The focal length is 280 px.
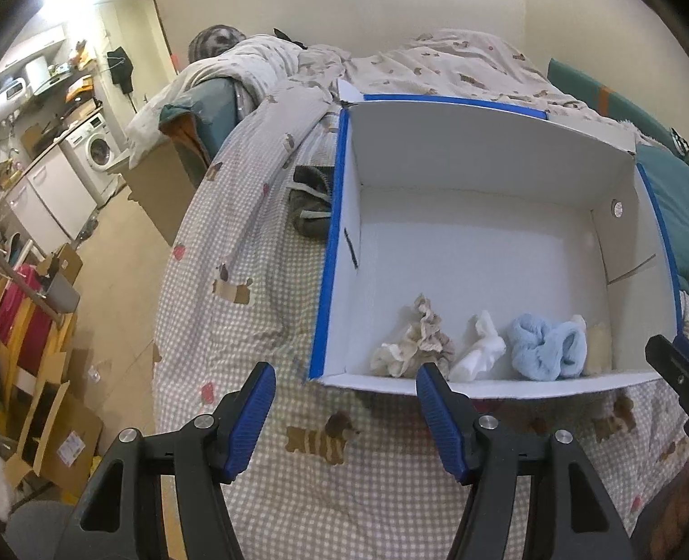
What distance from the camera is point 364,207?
31.6 cm

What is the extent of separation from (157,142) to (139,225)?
1207 mm

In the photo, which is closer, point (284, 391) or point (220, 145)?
point (284, 391)

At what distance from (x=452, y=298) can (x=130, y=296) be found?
54.29 inches

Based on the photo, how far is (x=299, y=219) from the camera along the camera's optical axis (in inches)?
13.96

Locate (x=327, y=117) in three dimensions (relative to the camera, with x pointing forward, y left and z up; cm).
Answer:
(60.7, 4.3, 40.3)

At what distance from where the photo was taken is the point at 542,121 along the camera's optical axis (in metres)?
0.18

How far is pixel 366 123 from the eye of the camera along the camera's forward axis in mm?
230

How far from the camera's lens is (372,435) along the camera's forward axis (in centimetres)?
20.9

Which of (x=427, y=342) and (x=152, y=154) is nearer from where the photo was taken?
(x=427, y=342)

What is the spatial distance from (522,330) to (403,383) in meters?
0.14

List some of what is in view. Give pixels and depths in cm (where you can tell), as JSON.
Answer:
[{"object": "rumpled duvet", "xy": [394, 63], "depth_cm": 84.9}, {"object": "washing machine", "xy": [94, 153]}, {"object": "beige ruffled cloth", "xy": [417, 343], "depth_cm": 21.4}, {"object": "white sock", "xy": [482, 350], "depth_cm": 22.0}, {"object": "dark olive garment", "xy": [311, 203], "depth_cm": 36.6}, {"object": "white cardboard box", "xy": [480, 239], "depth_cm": 28.0}]

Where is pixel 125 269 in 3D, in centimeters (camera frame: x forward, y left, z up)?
(117.4, 119.5, 7.5)

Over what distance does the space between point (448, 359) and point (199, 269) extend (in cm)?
30.4

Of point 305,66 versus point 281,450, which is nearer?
point 281,450

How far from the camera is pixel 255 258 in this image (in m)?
0.34

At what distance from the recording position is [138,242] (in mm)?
1279

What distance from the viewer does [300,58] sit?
0.91m
